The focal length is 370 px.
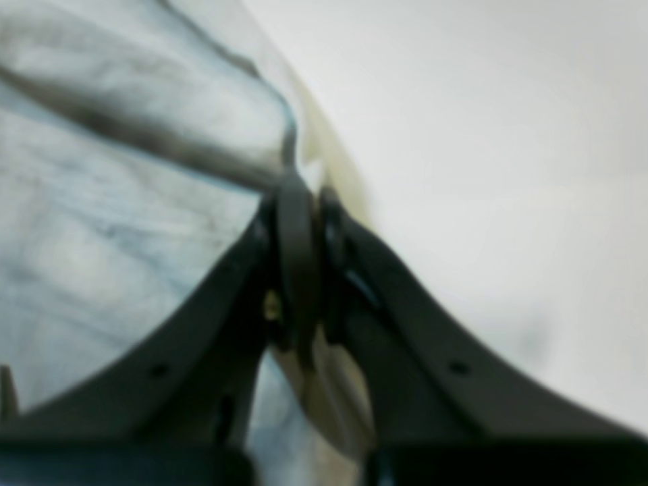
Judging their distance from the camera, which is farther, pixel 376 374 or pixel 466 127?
pixel 466 127

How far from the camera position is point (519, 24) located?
0.12 m

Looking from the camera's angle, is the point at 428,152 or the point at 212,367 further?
the point at 428,152

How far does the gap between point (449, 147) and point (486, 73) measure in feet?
0.09

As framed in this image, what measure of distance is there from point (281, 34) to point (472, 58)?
6.4cm

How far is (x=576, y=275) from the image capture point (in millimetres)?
109

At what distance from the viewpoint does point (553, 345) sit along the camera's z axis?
0.351 ft

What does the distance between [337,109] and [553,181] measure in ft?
0.23

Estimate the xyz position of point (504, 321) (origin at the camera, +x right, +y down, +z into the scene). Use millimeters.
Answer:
(53, 23, 109)

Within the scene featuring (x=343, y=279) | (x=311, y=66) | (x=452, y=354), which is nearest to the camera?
(x=452, y=354)

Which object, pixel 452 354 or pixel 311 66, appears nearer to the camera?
pixel 452 354

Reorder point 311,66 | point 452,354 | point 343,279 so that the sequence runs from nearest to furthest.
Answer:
point 452,354 → point 343,279 → point 311,66

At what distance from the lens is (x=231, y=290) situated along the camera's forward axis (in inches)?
3.07

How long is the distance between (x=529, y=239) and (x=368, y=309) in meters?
0.06

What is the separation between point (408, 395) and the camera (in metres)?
0.07

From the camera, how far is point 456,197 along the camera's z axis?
4.53 inches

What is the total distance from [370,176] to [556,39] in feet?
0.24

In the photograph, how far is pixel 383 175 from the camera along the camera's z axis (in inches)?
4.67

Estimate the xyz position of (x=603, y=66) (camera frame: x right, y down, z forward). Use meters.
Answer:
(0.086, -0.054, 0.115)

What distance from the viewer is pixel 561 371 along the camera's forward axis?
10.6 centimetres

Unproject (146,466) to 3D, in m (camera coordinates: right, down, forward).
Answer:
(-0.018, 0.022, 0.036)

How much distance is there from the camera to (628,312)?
0.11 m

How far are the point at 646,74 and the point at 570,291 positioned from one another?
0.231ft
